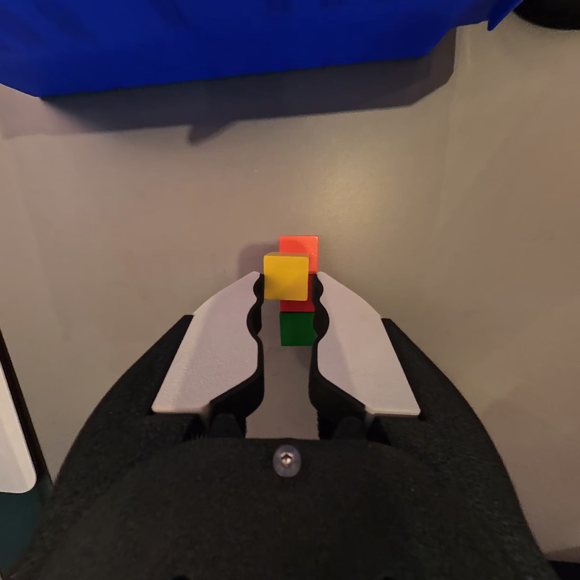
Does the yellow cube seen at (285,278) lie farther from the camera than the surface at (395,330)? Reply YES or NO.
YES
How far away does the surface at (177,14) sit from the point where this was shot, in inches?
4.1 in
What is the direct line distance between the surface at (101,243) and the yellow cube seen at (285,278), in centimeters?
16.2 cm
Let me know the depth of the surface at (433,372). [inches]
2.9 in
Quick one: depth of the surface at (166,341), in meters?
0.082 m
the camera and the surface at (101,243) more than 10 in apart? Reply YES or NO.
NO
